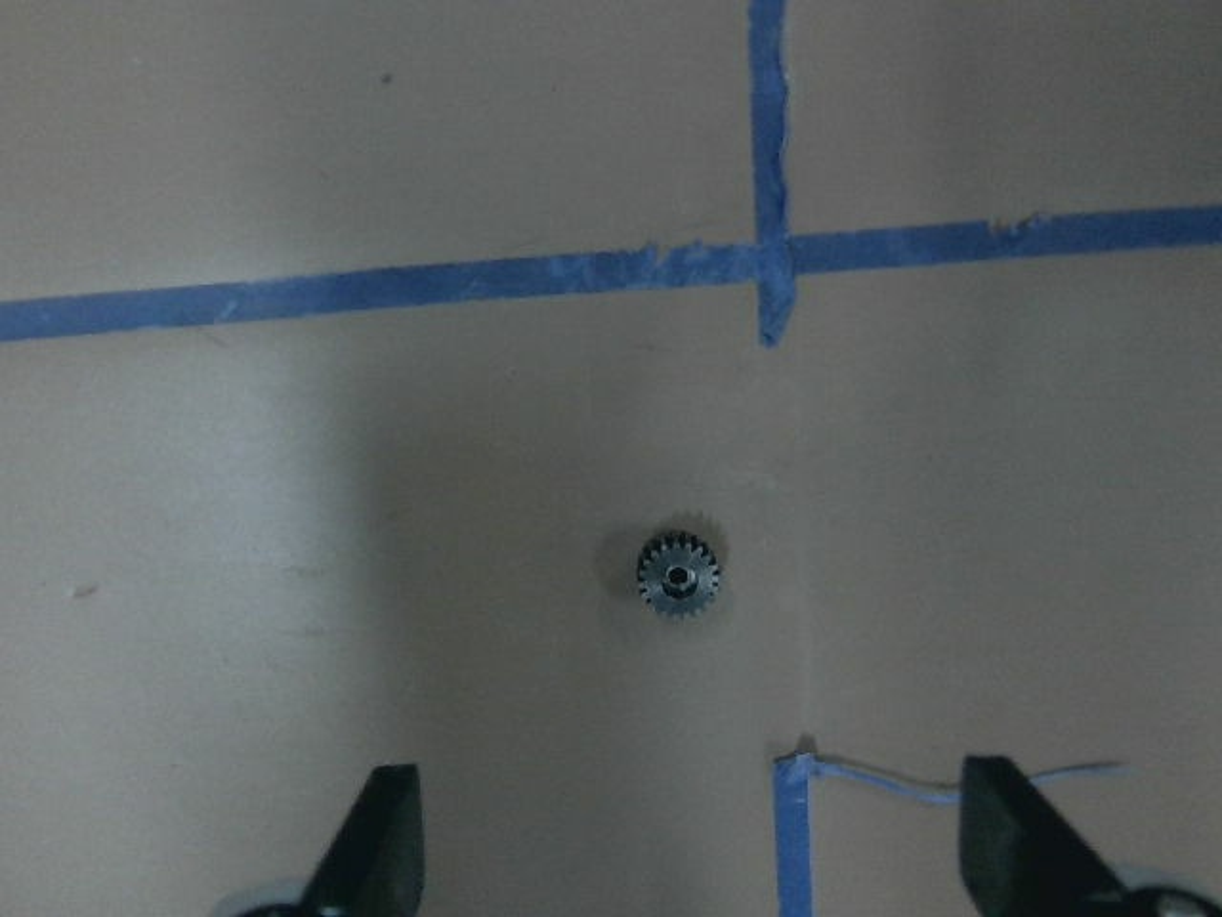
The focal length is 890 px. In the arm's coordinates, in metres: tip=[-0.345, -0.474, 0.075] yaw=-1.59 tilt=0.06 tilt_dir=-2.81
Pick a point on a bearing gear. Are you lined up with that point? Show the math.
Bearing gear: pixel (676, 564)
Spot straight below the gripper: (656, 618)
Offset right in the picture ≈ 0.005 m
Offset up in the picture ≈ 0.017 m
Picture right, in the arm's axes = (cos(yaw), sin(yaw)) = (cos(-1.59), sin(-1.59)) = (-0.019, -1.000)
Picture up, in the arm's axes = (-sin(yaw), cos(yaw)) = (1.000, -0.019)
Move = offset right × picture right + offset up × picture up = 0.005 × (-0.019, -1.000) + 0.017 × (1.000, -0.019) = (0.017, -0.005) m
Goal = tip + move = (-0.345, -0.474) + (0.017, -0.005) = (-0.328, -0.479) m
Length of the move = √(0.017² + (-0.005)²) = 0.018 m
Lined up (within 0.02 m)? 0.018 < 0.02, so yes
